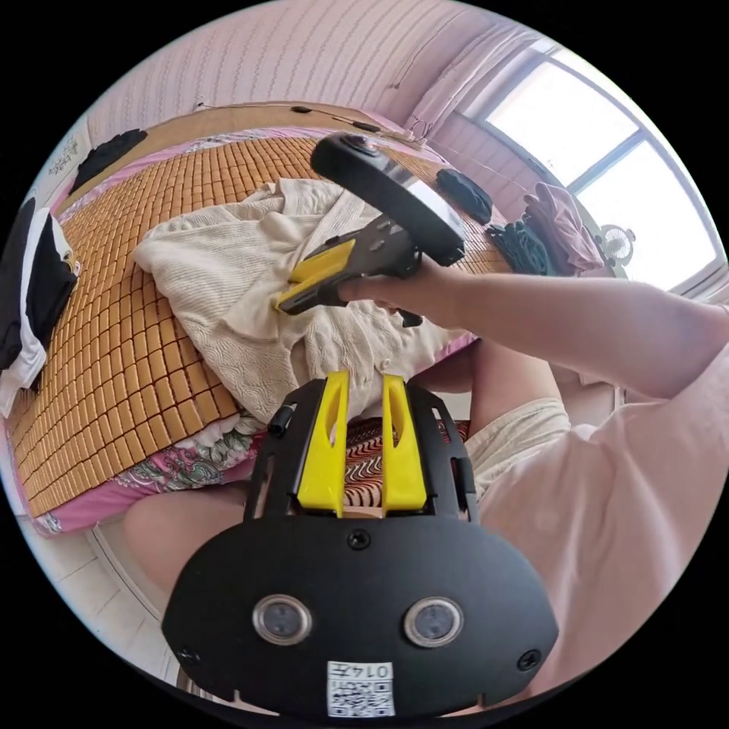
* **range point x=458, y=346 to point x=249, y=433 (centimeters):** 45.3
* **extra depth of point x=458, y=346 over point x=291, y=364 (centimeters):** 19.0
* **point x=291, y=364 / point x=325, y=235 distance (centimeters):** 25.1
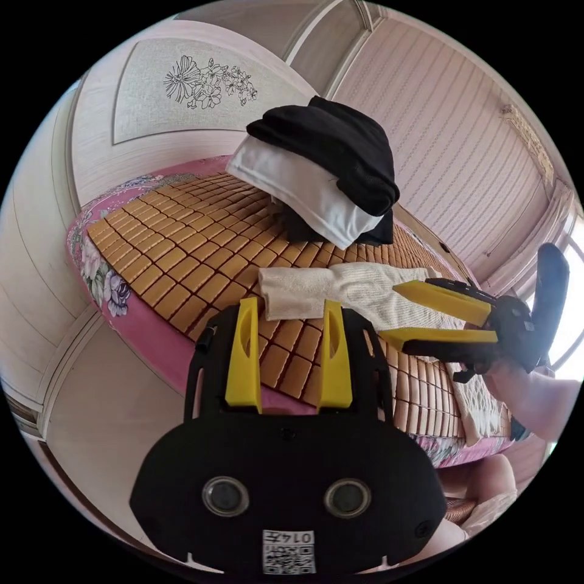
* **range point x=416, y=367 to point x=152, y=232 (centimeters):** 47.4
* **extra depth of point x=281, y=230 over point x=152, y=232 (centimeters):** 11.0
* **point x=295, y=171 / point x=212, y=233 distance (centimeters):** 16.0
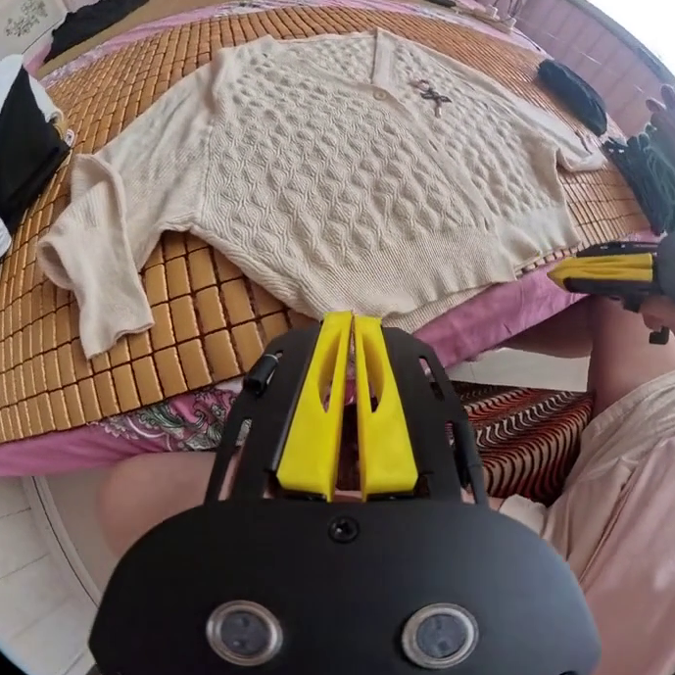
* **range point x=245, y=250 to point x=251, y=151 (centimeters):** 13.5
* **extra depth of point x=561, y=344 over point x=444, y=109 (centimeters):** 15.6
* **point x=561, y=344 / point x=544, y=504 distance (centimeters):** 39.9
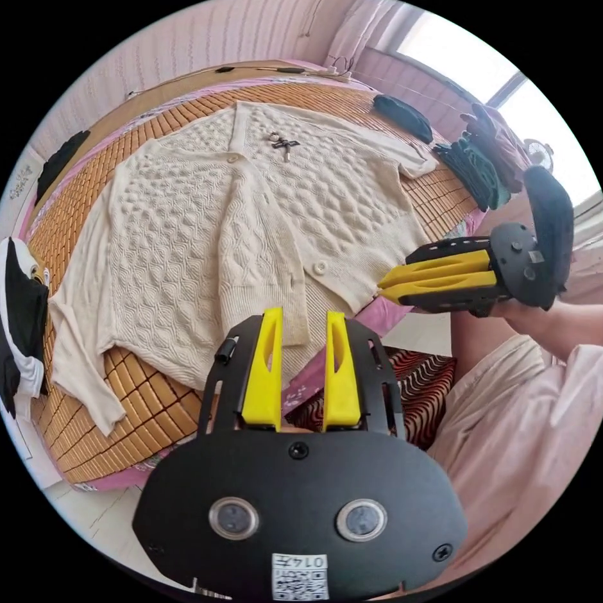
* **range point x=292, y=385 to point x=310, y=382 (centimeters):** 2.7
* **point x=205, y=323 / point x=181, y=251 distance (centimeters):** 10.4
